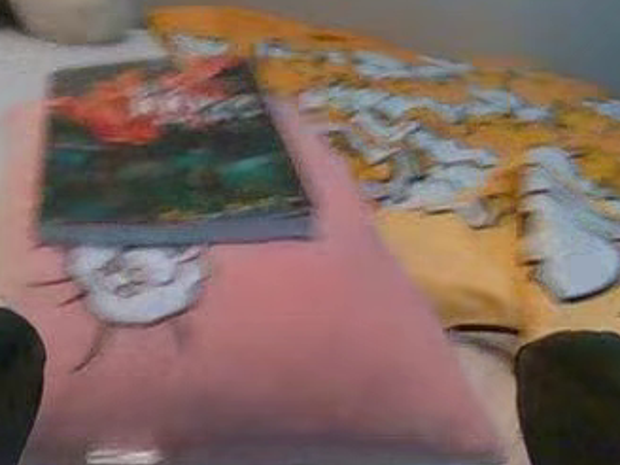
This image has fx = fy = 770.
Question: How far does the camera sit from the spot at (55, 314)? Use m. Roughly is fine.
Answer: 0.33

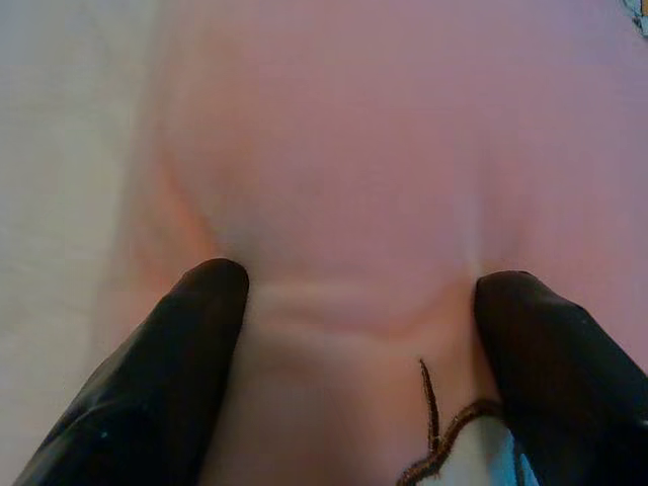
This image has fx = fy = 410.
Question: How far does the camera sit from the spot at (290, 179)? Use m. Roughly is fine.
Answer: 0.10

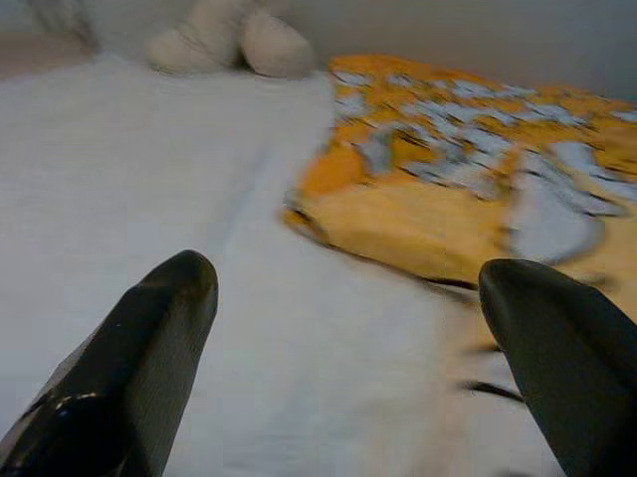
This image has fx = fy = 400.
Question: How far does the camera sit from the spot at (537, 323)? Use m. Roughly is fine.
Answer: 0.08

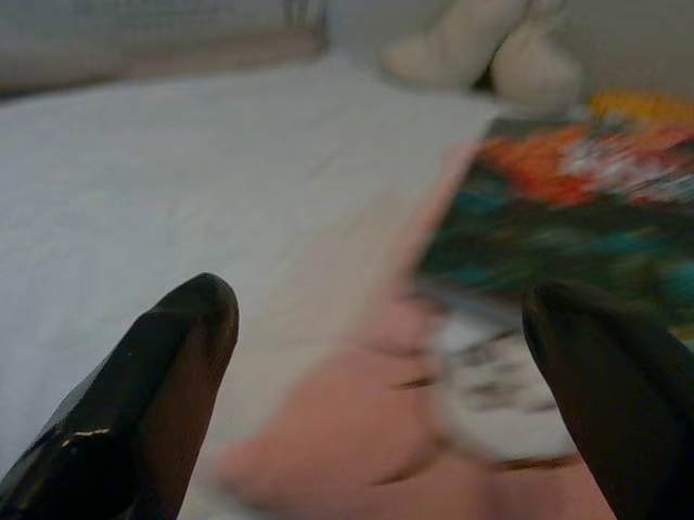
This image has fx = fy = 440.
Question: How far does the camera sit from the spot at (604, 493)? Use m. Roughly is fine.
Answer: 0.08

